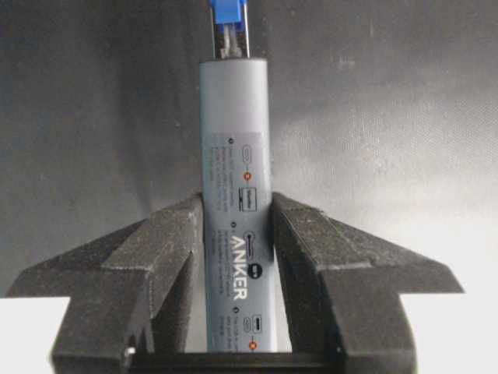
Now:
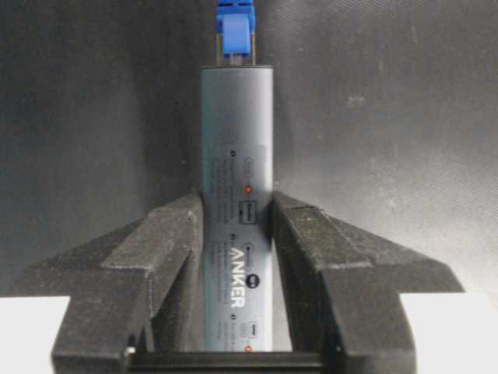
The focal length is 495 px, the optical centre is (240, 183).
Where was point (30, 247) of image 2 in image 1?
[40, 239]
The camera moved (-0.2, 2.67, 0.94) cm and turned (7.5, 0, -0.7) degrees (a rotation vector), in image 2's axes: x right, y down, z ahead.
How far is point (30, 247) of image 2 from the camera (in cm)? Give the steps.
Same point in image 1: (40, 239)
Lens distortion: small
Corrected for the turn = (40, 239) rotated by (-7.5, 0, 0.7) degrees = (34, 303)
Disparity in y = 303 − 247 = 56 px
Pixels from centre = 303 − 183 = 120 px
Depth = (focal length × move down − pixels from centre × move ahead) ÷ disparity = (495 × 2.67 − 120 × 0.94) ÷ 56 = (1321.65 − 112.8) ÷ 56 = 1208.85 ÷ 56 = 21.6 cm
